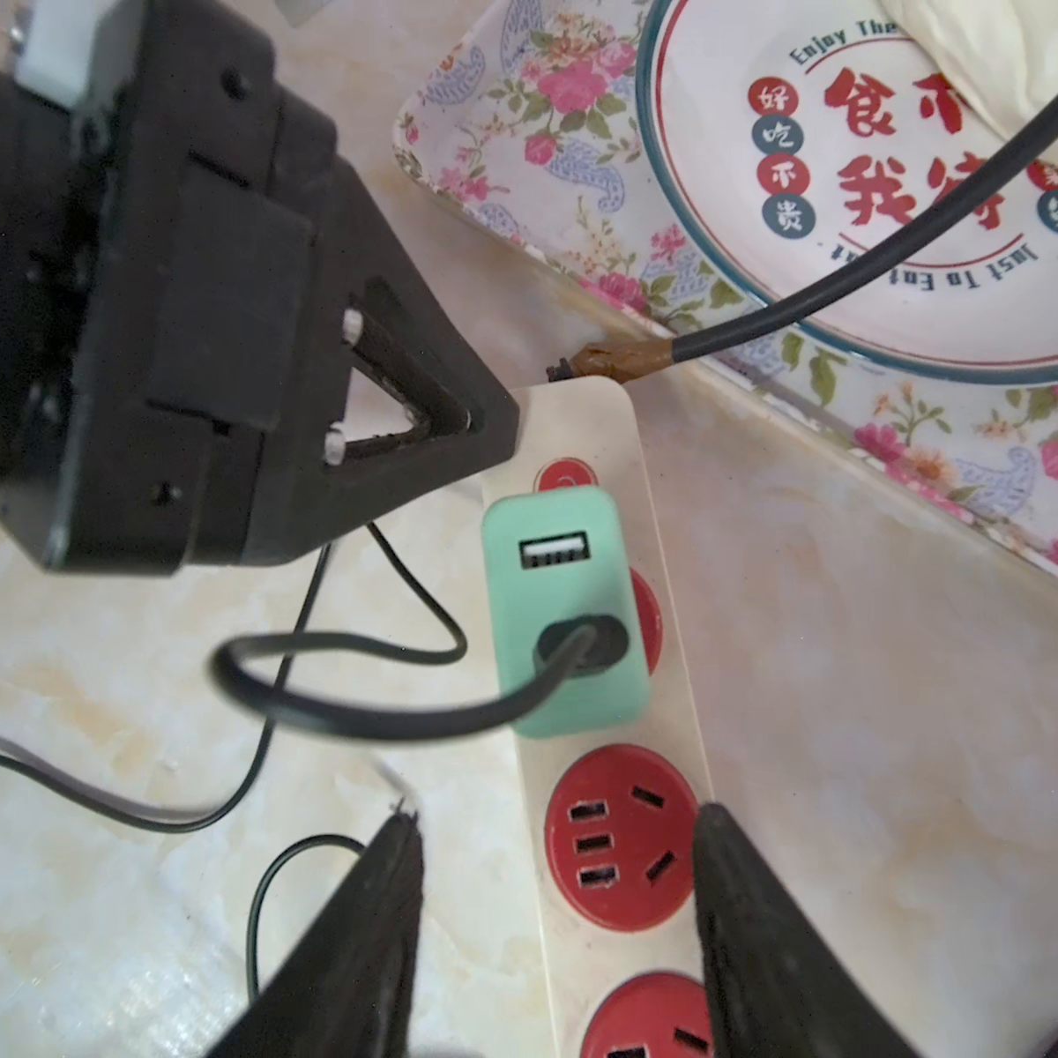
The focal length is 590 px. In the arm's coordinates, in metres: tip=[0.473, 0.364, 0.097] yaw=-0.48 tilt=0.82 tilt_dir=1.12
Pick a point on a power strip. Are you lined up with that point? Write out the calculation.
Power strip: at (603, 420)
Where the gripper would land if lowered straight down: (564, 813)
Error right in the image ≈ 0.010 m
Error up in the image ≈ 0.097 m
Image right, in the arm's axes = (cos(yaw), sin(yaw)) = (cos(-0.48), sin(-0.48)) = (0.887, -0.462)
Image up, in the arm's axes = (-sin(yaw), cos(yaw)) = (0.462, 0.887)
Move = error right × image right + error up × image up = 0.010 × (0.887, -0.462) + 0.097 × (0.462, 0.887) = (0.054, 0.081) m
Target = tip + move = (0.473, 0.364) + (0.054, 0.081) = (0.527, 0.445) m
Length of the move = √(0.054² + 0.081²) = 0.097 m
Lined up (within 0.02 m)? 0.097 ≥ 0.02, so no
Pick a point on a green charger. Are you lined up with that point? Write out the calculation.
Green charger: at (561, 614)
Where the gripper would land if lowered straight down: (564, 813)
Error right in the image ≈ 0.000 m
Error up in the image ≈ 0.035 m
Image right, in the arm's axes = (cos(yaw), sin(yaw)) = (cos(-0.48), sin(-0.48)) = (0.887, -0.462)
Image up, in the arm's axes = (-sin(yaw), cos(yaw)) = (0.462, 0.887)
Move = error right × image right + error up × image up = 0.000 × (0.887, -0.462) + 0.035 × (0.462, 0.887) = (0.016, 0.031) m
Target = tip + move = (0.473, 0.364) + (0.016, 0.031) = (0.489, 0.395) m
Length of the move = √(0.016² + 0.031²) = 0.035 m
Lined up (within 0.02 m)? 0.035 ≥ 0.02, so no
